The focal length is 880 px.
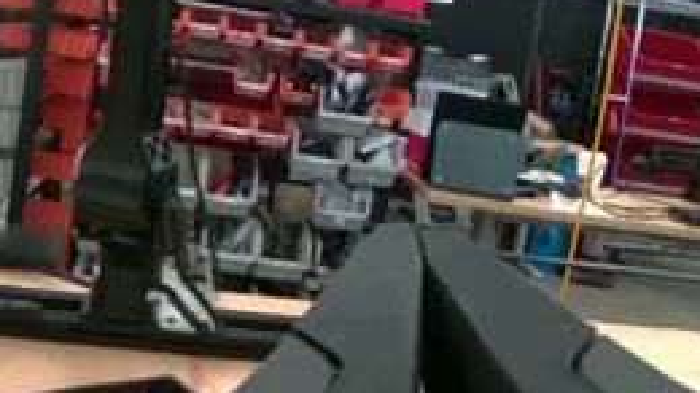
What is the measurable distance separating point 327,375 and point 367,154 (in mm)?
2363

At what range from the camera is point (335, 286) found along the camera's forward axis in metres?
0.084

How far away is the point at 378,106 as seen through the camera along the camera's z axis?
244.8 centimetres

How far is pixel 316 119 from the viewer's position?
2.396 m

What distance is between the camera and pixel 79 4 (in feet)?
8.709

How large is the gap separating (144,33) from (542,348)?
65.7cm

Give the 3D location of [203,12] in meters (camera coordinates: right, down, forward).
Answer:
(-0.401, -0.506, 2.331)

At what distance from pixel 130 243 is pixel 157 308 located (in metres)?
0.067

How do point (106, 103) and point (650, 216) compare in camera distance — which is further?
point (650, 216)

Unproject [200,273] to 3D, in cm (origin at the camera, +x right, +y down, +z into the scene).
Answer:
(-14.0, 7.0, 81.9)

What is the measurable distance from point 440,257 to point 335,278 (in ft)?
0.041

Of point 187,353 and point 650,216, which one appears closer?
point 187,353

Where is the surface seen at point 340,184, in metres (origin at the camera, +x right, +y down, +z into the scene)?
(-0.027, -0.038, 2.426)

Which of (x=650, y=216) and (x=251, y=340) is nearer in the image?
(x=251, y=340)

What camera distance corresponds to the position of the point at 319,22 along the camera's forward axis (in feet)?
7.832

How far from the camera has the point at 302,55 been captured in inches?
93.43

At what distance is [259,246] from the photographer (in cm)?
246.3

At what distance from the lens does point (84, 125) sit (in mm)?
2667

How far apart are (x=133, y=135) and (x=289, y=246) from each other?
5.900ft

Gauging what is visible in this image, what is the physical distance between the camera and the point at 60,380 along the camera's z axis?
2.213 ft

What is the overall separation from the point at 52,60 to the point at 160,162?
2151 millimetres
